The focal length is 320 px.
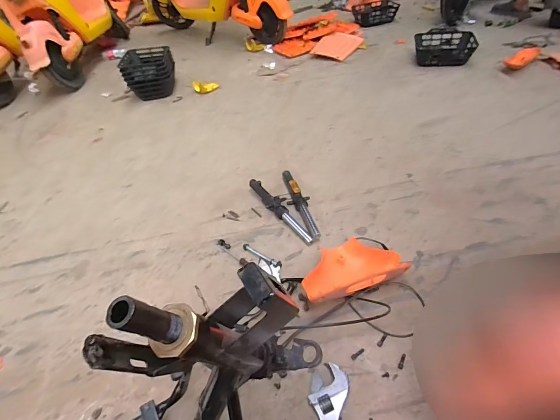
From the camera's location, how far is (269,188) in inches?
48.10

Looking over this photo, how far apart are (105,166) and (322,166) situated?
99.6 centimetres

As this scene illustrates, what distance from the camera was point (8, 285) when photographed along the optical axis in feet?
3.429

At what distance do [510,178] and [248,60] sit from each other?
5.762ft

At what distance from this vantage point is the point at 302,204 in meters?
1.095

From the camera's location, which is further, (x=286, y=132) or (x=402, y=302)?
(x=286, y=132)

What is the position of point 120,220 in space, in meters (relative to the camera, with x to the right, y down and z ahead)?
(-0.604, 0.039, 1.200)

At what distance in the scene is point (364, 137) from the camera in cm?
144.0

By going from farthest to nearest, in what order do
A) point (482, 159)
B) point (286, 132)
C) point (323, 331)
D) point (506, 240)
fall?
point (286, 132), point (482, 159), point (506, 240), point (323, 331)

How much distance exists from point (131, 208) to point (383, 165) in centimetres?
101.3

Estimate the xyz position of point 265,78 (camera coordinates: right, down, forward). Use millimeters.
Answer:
(-94, -831, 2006)

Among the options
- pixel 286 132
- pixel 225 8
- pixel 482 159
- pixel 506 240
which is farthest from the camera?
pixel 225 8

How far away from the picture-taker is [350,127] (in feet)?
4.912

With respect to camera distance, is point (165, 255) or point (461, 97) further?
point (461, 97)

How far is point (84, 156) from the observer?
5.055 feet

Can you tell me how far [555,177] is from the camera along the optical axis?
1.151m

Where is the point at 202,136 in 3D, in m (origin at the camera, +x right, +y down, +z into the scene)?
(-0.375, -0.356, 1.527)

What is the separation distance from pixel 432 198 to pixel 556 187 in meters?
0.444

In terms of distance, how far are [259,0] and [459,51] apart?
1298 millimetres

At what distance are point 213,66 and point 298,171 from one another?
137.8 cm

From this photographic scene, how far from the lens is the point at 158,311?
25.7 centimetres

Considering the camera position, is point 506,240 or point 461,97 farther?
point 461,97

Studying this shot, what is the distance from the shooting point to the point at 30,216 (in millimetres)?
1267
